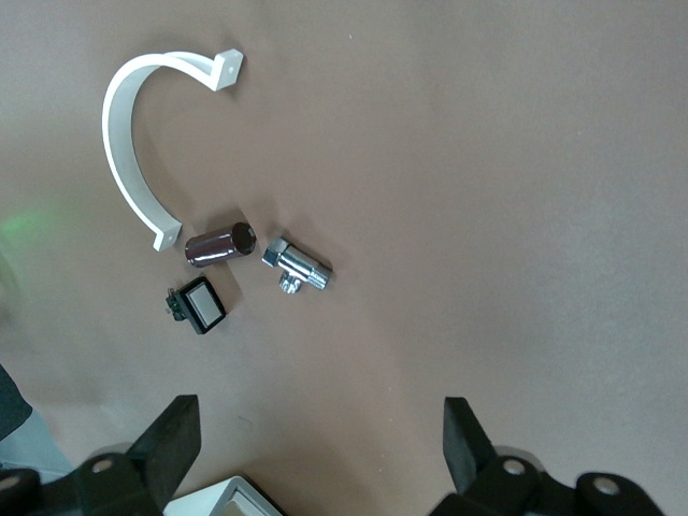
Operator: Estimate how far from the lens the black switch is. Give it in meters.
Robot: 0.408 m
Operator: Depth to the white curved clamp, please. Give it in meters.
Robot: 0.368 m
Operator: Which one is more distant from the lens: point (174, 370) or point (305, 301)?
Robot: point (174, 370)
